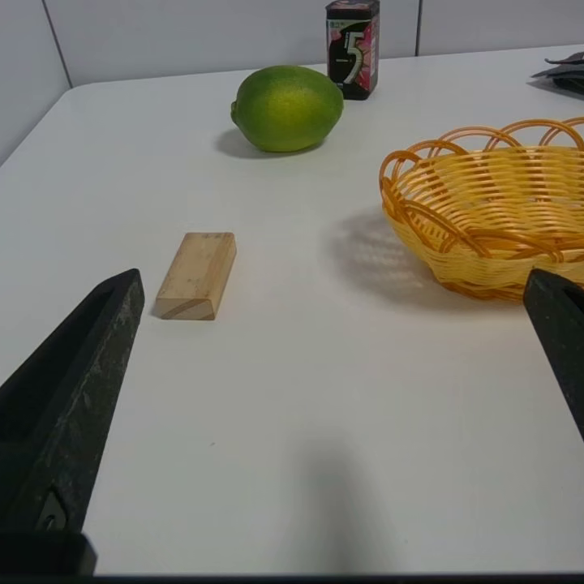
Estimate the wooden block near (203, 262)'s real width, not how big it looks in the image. Approximately 32 millimetres.
